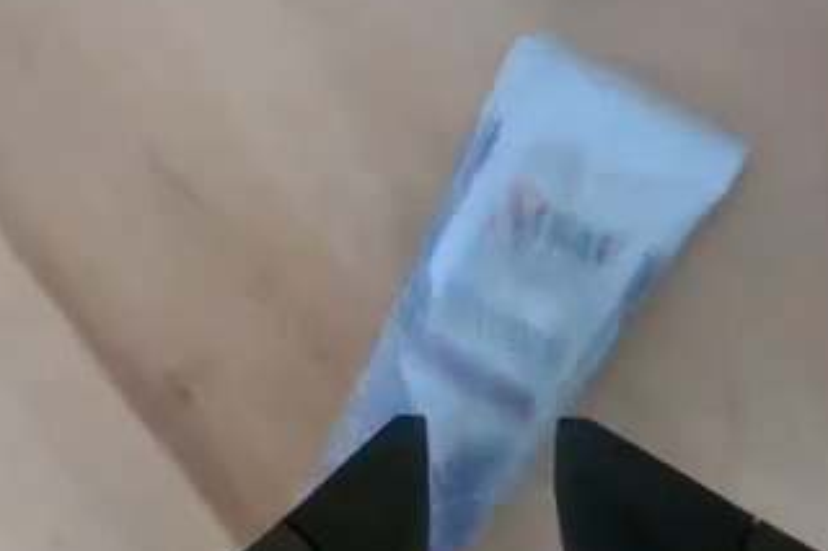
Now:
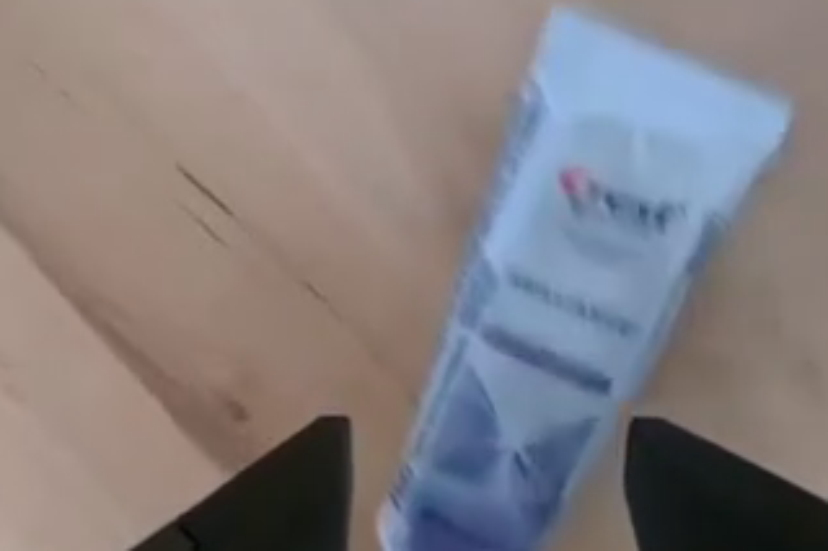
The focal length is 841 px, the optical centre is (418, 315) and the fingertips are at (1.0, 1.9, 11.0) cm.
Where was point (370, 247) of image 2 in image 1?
[323, 248]
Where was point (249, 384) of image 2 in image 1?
[198, 371]
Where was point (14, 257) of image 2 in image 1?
out of view
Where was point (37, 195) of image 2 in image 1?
[13, 174]
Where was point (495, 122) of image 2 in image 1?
[457, 140]
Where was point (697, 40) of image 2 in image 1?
[651, 73]
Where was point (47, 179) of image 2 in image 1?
[23, 160]
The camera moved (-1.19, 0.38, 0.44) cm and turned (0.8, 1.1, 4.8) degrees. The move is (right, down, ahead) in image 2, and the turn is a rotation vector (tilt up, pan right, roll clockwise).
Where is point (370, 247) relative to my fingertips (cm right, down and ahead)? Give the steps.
Same point in image 1: (323, 248)
Lens distortion: small
Corrected for the turn = (323, 248) rotated by (-0.8, -1.1, -4.8) degrees = (302, 269)
Disparity in x = 302 − 370 = -68 px
Pixels from centre = 302 − 418 = -116 px
Depth = (focal length × move right − pixels from centre × move ahead) / disparity = (841 × (-1.19) − (-116) × 0.44) / (-68) = (-1000.79 − (-51.04)) / (-68) = -949.75 / (-68) = 14.0 cm
Right of the camera = (x − centre x) × depth / focal length = (370 − 418) × 14.0 / 841 = -0.8 cm
Down from the camera = (y − centre y) × depth / focal length = (247 − 315) × 14.0 / 841 = -1.1 cm
Offset = (right, down, depth) − fingertips = (-0.8, -1.1, 14.0) − (1.0, 1.9, 11.0) = (-1.8, -3.0, 3.0) cm
Between the fingers? no
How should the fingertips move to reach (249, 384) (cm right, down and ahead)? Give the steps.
Same point in image 1: (198, 371)
Lens distortion: small
Corrected for the turn = (198, 371) rotated by (-0.8, -1.1, -4.8) degrees = (186, 402)
Disparity in x = 186 − 249 = -63 px
Pixels from centre = 186 − 418 = -232 px
Depth = (focal length × move right − pixels from centre × move ahead) / disparity = (841 × (-1.19) − (-232) × 0.44) / (-63) = (-1000.79 − (-102.08)) / (-63) = -898.71 / (-63) = 14.3 cm
Right of the camera = (x − centre x) × depth / focal length = (249 − 418) × 14.3 / 841 = -2.9 cm
Down from the camera = (y − centre y) × depth / focal length = (384 − 315) × 14.3 / 841 = 1.2 cm
Offset = (right, down, depth) − fingertips = (-2.9, 1.2, 14.3) − (1.0, 1.9, 11.0) = (-3.9, -0.7, 3.3) cm
Between the fingers? no
